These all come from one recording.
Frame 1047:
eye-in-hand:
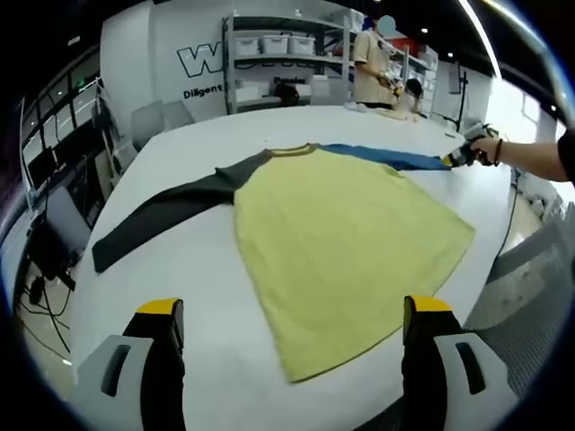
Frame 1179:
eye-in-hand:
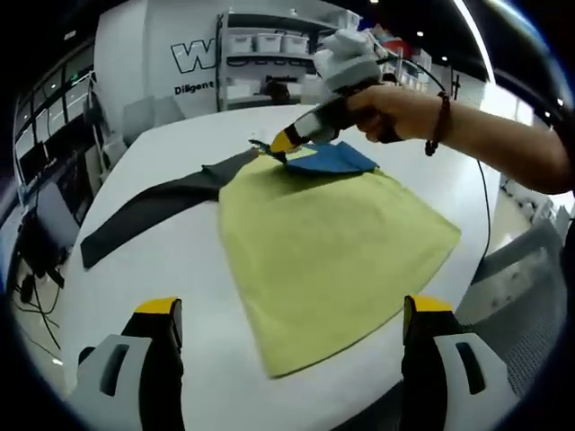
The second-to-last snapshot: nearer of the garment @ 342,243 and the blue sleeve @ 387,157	The garment
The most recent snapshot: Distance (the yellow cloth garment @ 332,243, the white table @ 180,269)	7.5 in
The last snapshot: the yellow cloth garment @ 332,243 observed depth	9.2 in
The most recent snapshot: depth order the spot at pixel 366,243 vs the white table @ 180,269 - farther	The spot at pixel 366,243
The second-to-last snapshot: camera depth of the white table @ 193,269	7.8 in
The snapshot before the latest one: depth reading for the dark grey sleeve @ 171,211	10.9 in
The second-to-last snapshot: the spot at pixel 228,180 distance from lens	13.5 in
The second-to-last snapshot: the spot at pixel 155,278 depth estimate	7.2 in
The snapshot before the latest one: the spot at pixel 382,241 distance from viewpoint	9.1 in
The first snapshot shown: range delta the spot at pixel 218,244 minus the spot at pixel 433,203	-2.5 in
